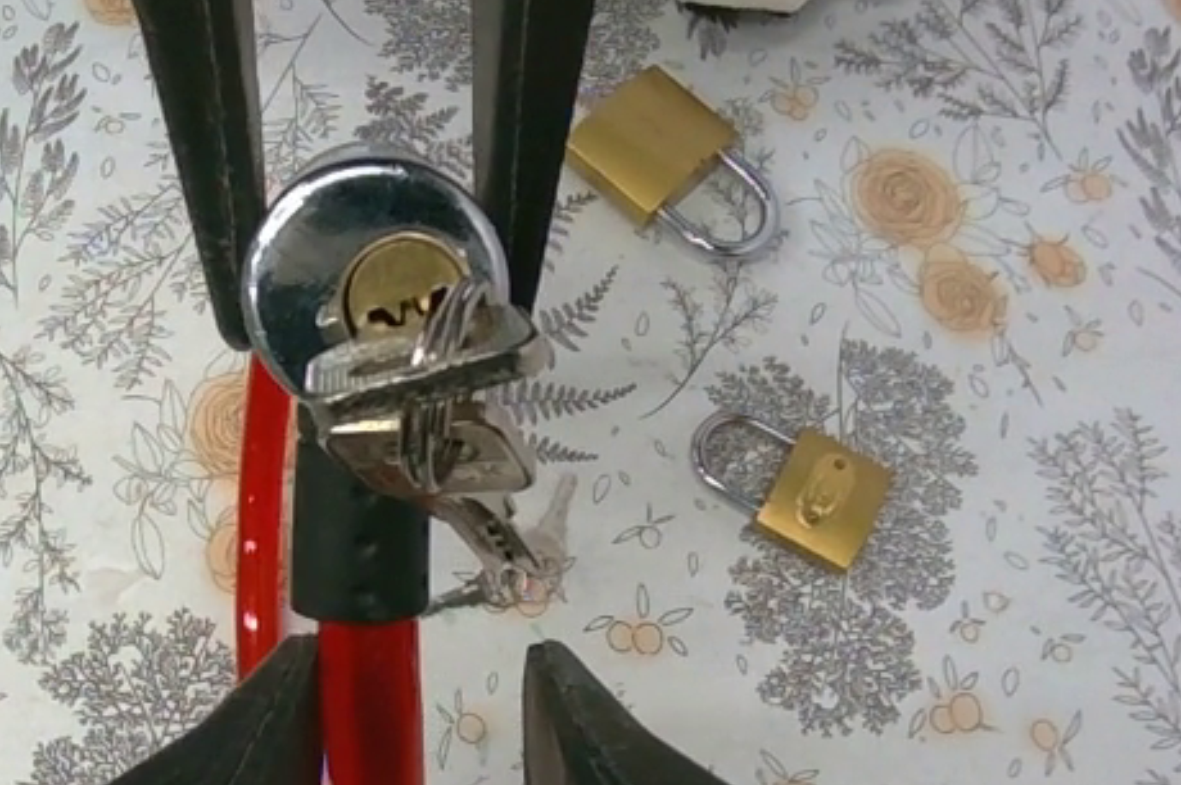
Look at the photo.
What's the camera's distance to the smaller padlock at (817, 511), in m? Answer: 0.329
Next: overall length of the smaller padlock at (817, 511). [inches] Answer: 2.3
